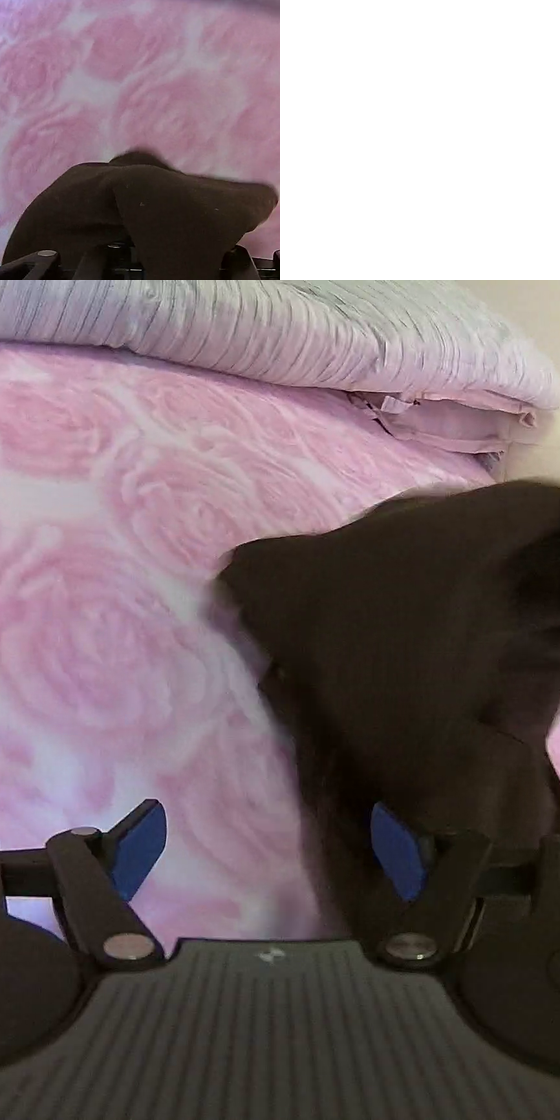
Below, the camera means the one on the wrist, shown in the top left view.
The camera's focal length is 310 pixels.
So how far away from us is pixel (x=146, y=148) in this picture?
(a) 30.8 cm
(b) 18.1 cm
a
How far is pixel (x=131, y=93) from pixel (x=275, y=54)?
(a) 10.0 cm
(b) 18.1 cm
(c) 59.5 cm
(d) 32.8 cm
b
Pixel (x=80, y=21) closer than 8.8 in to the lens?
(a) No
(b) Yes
a
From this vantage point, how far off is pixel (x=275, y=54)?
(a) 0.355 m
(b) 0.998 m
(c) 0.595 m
a
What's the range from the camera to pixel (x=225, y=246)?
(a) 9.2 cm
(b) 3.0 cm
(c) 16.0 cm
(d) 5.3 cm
a
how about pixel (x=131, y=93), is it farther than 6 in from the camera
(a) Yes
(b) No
a
